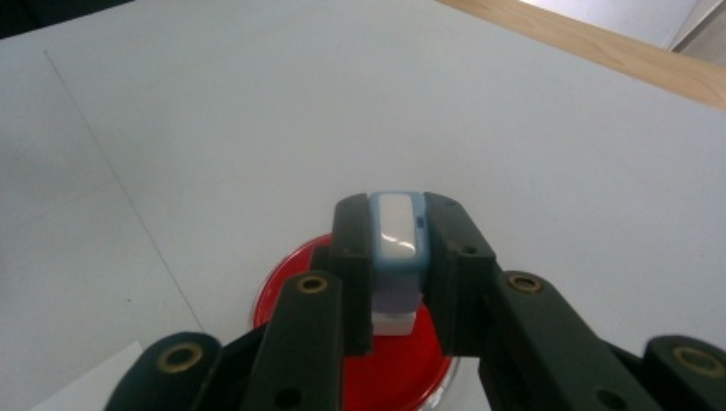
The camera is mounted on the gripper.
Please report the distance between the lens and the point at (119, 72). 11.1 inches
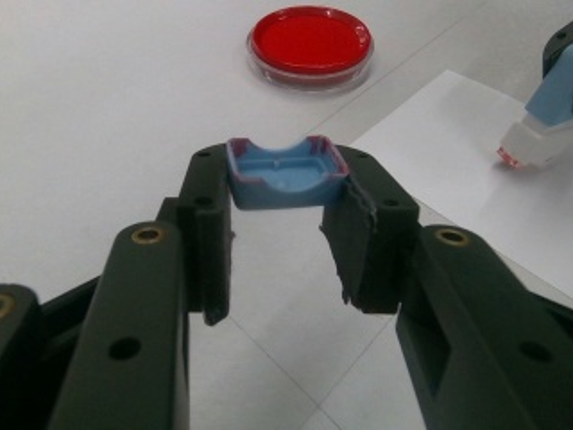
Please report the distance between the lens and the stamp at (555, 108). 6.6 inches
